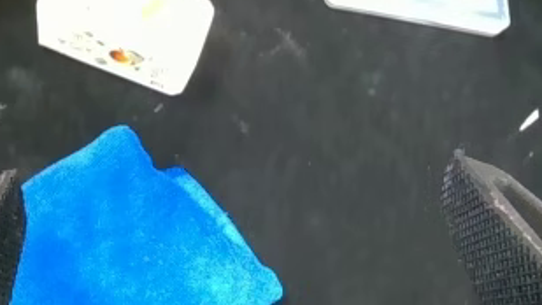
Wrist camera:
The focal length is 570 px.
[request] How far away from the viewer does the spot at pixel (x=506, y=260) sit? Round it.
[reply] ~4 inches
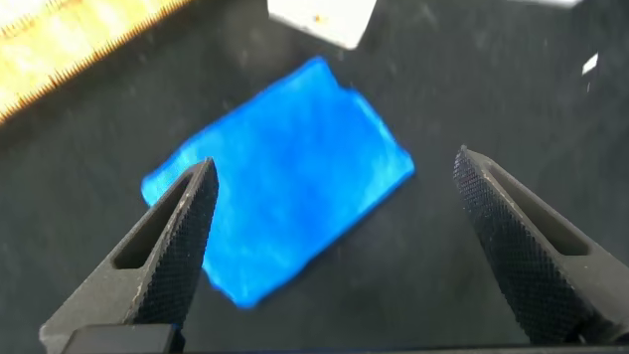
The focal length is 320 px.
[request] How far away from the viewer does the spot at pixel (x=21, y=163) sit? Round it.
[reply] ~9 inches
